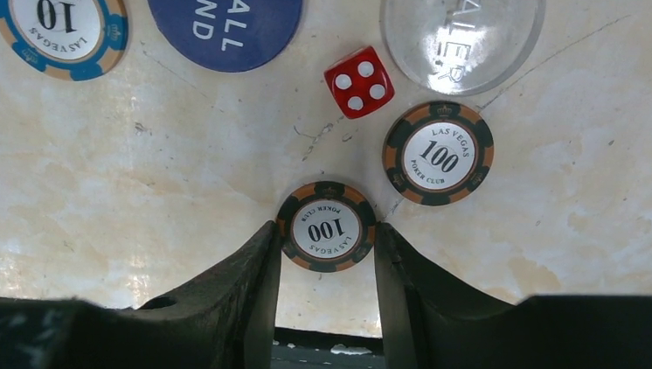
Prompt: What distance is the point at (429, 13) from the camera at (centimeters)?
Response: 11.7 cm, roughly.

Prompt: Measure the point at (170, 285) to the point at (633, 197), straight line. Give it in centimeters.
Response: roughly 19.4 cm

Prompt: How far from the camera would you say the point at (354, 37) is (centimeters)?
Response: It's roughly 12.3 cm from the lens.

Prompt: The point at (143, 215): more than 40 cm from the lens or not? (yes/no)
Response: No.

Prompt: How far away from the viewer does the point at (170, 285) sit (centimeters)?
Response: Roughly 16.5 cm.

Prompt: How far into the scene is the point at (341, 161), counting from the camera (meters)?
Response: About 0.141 m.

